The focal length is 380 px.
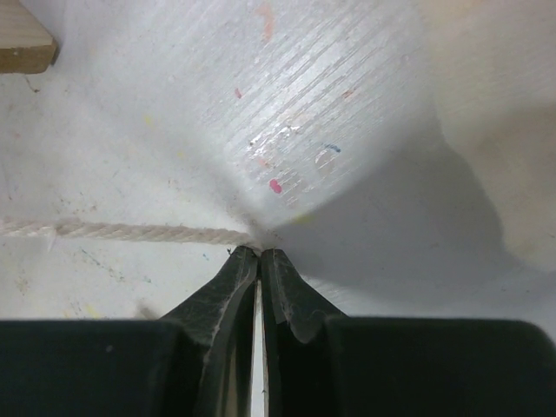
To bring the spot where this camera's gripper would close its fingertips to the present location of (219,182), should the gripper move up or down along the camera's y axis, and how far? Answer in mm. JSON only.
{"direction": "up", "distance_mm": 28}

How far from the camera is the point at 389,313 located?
5.60 inches

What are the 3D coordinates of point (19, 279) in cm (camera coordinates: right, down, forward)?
(-15.1, 4.1, 21.4)

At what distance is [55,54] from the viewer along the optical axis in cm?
15.2

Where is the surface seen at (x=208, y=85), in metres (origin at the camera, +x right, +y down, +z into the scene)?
(-0.025, -0.044, 0.134)

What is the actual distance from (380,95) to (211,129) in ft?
0.200

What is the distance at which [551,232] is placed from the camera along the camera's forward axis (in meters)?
0.082

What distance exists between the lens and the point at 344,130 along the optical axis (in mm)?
124

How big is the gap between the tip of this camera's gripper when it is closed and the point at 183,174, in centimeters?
4.4

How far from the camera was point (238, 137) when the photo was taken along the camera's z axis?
13.8 centimetres

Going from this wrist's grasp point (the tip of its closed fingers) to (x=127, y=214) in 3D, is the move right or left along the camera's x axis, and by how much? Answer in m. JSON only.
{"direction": "left", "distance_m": 0.061}

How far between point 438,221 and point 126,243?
13.4cm

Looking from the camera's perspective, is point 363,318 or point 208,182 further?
point 208,182

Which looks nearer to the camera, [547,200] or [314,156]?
[547,200]

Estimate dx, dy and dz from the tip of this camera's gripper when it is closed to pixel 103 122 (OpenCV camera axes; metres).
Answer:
(-0.065, -0.054, 0.006)

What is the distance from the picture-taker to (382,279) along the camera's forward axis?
0.139 m

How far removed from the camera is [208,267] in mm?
163

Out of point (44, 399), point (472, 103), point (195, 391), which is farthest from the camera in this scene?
point (472, 103)

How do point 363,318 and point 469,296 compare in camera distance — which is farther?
point 469,296

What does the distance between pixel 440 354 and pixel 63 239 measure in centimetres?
19.9

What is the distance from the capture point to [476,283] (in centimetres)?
12.8

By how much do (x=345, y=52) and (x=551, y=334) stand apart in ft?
0.371

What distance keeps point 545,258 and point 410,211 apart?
0.044m

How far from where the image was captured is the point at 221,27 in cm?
12.6

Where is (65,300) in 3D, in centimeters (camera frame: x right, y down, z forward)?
(-11.9, 5.1, 20.6)

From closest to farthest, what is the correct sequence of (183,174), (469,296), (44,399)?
(44,399)
(469,296)
(183,174)

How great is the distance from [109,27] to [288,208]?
0.096m
